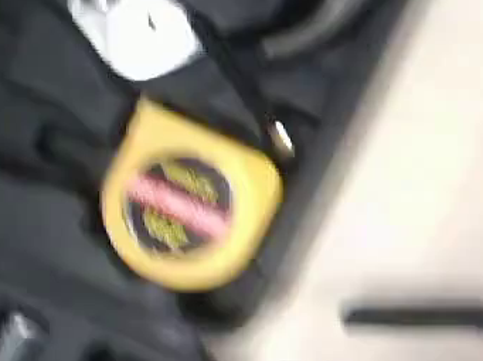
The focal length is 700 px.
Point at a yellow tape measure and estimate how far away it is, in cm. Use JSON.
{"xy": [190, 198], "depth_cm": 24.4}
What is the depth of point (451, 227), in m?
0.259
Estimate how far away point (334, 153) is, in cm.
24.3
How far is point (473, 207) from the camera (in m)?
0.257
